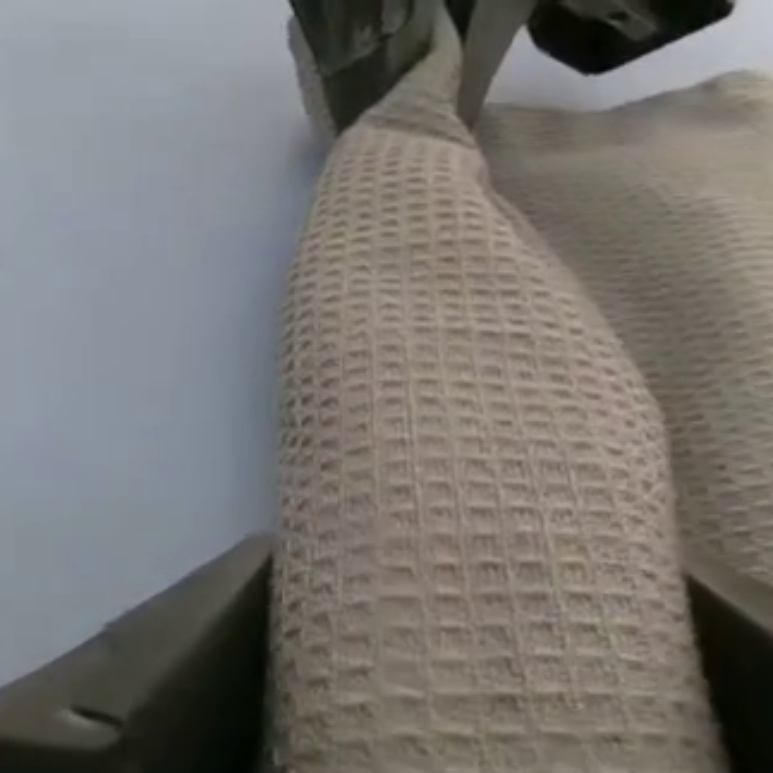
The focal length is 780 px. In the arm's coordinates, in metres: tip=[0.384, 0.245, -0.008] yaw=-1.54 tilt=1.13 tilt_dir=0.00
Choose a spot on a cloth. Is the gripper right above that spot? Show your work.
Cloth: at (723, 324)
Spot straight below the gripper: (475, 566)
Error right in the picture: about 0.052 m
Error up in the picture: about 0.058 m
Picture right, in the arm's axes = (cos(yaw), sin(yaw)) = (cos(-1.54), sin(-1.54)) = (0.031, -1.000)
Picture up, in the arm's axes = (-sin(yaw), cos(yaw)) = (1.000, 0.031)
Move = error right * picture right + error up * picture up = 0.052 * (0.031, -1.000) + 0.058 * (1.000, 0.031) = (0.060, -0.050) m
New position = tip + move = (0.384, 0.245) + (0.060, -0.050) = (0.444, 0.195) m
Distance to move = sqrt(0.060^2 + (-0.050)^2) = 0.078 m
Lined up (within 0.02 m)? 0.078 >= 0.02, so no
